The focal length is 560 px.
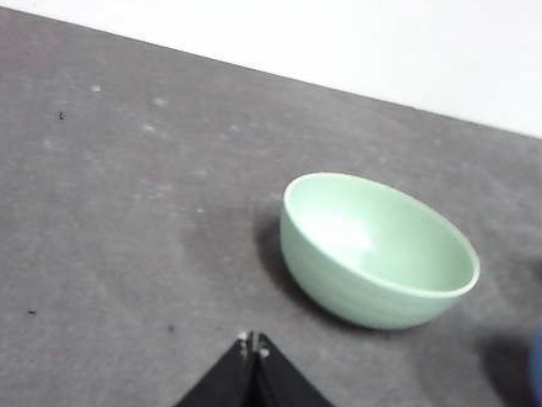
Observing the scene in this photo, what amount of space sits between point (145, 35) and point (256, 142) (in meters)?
0.273

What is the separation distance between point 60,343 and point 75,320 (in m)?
0.018

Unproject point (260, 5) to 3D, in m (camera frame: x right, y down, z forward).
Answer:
(-0.014, -0.261, 0.760)

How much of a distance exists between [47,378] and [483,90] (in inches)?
32.65

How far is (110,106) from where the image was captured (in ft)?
1.751

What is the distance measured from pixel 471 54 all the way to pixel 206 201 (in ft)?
1.956

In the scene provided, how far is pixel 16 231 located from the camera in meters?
0.336

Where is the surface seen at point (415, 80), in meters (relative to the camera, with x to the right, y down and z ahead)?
(0.219, -0.185, 0.872)

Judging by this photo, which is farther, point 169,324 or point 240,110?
point 240,110

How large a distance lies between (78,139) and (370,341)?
28.1 cm

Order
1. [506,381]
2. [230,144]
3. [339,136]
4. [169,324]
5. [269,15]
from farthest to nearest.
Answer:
[269,15] > [339,136] > [230,144] > [506,381] > [169,324]

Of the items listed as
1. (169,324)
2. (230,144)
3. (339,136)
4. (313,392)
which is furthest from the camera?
(339,136)

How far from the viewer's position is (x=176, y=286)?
0.340 m

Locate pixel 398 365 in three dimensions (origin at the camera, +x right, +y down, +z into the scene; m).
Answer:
(0.080, 0.102, 0.348)

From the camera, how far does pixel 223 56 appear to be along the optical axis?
2.568 feet

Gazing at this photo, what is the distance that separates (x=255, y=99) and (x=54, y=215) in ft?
1.229

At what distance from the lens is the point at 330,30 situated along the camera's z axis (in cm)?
79.9

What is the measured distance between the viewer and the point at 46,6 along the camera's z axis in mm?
700

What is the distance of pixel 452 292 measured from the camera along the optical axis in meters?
0.330

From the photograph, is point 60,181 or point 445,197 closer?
point 60,181

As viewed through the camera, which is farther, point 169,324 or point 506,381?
point 506,381

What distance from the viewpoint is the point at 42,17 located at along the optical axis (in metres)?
0.689

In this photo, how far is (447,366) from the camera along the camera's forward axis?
0.364m
